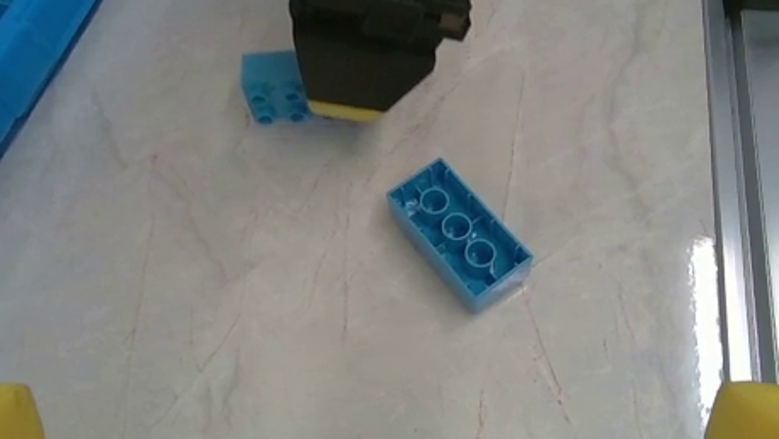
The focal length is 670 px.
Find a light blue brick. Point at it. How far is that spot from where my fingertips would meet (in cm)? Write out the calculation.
Where the fingertips would meet: pixel (373, 420), depth ≈ 9.3 cm
Light blue brick: pixel (477, 257), depth ≈ 29.3 cm
Ahead = object depth − fingertip depth = 29.3 − 9.3 = 20.0 cm
Right of the fingertips ≈ 4.7 cm
Down from the fingertips ≈ 0.4 cm
Distance = √(ahead² + right² + down²) = √(20.0² + 4.7² + 0.4²) = 20.5 cm
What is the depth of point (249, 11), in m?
0.407
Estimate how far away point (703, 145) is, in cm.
32.1
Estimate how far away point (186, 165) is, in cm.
35.2
